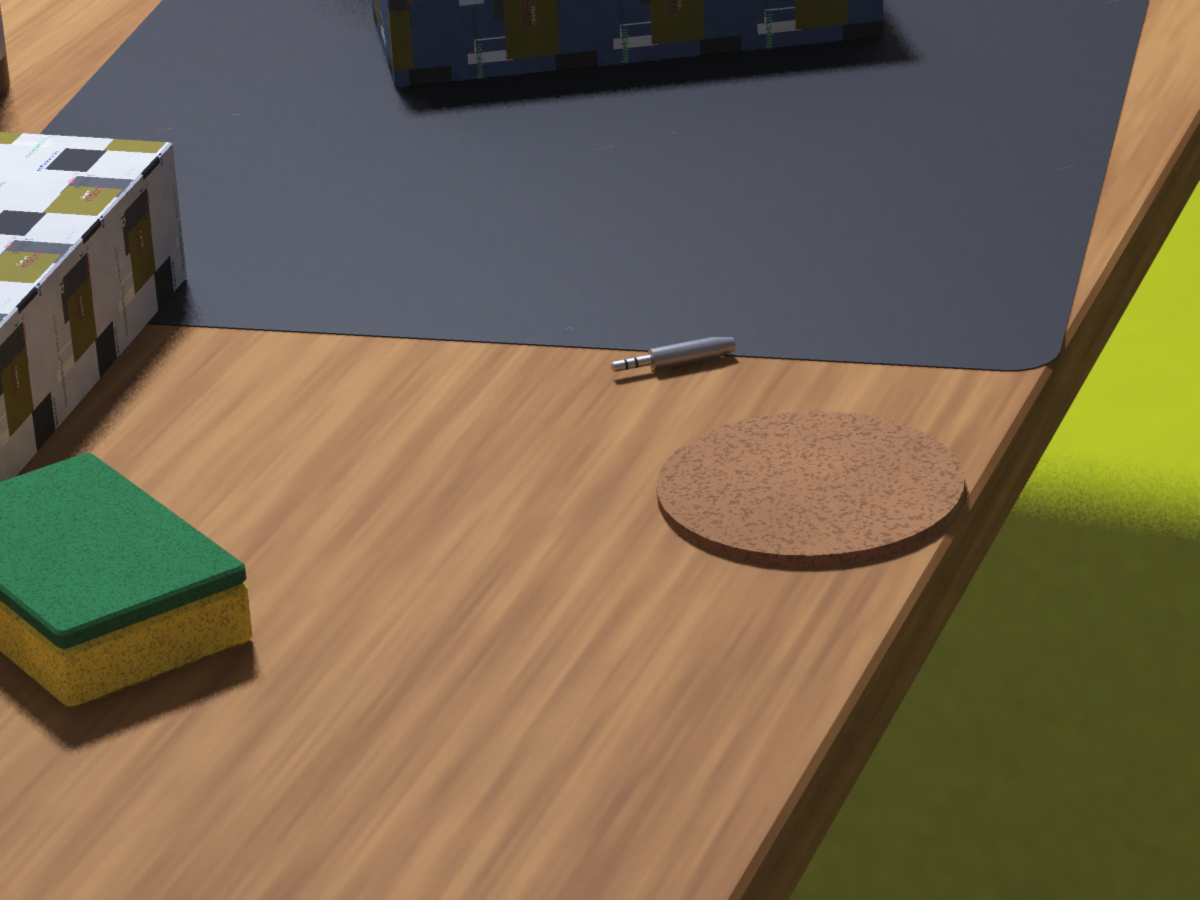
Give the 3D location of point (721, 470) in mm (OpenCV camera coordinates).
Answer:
(38, 6, 1145)

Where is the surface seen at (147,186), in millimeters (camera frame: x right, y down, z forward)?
(-156, -91, 1259)

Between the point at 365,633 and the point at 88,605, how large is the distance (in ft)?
0.274

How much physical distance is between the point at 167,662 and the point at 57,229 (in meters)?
0.216

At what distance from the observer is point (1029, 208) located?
1323 mm

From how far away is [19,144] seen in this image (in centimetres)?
128.3

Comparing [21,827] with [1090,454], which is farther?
[1090,454]

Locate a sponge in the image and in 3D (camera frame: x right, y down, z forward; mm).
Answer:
[108, 583], at (-142, 38, 1053)

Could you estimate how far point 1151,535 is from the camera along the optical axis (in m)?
2.512

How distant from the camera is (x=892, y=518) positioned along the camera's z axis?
1112mm

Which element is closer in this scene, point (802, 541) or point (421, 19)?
point (802, 541)

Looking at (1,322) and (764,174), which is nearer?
(1,322)

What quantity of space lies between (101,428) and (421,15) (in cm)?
30.8

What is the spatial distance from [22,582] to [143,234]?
0.232 meters

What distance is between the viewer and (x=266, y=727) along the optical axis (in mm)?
1029

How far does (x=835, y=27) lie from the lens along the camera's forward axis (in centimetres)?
147.6

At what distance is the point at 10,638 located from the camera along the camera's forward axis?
1060 mm

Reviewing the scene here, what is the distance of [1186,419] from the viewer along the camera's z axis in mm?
2664
